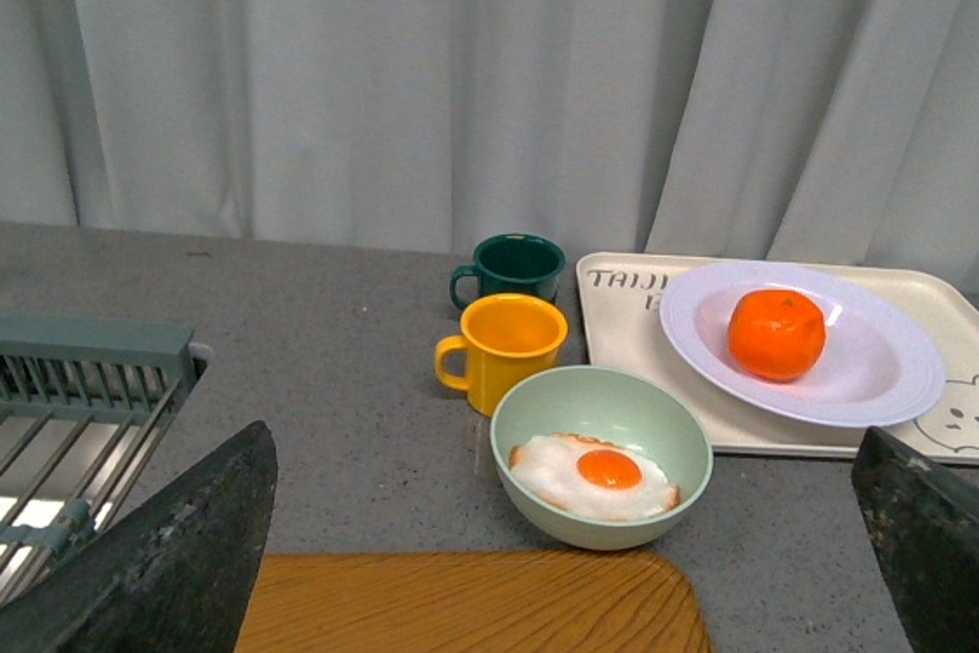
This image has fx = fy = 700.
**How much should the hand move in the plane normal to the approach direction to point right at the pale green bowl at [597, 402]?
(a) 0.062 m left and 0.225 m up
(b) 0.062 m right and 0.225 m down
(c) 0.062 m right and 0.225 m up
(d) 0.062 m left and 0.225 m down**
b

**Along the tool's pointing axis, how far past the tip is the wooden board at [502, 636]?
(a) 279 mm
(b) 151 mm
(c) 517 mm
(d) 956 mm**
b

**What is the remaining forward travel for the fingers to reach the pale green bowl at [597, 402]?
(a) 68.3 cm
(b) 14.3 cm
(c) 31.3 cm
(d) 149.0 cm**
c

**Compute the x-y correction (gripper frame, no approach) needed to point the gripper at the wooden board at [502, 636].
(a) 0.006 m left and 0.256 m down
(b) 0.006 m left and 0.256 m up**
a

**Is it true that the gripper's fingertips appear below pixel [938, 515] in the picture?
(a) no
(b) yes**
a

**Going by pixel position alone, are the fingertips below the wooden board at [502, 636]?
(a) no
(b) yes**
a

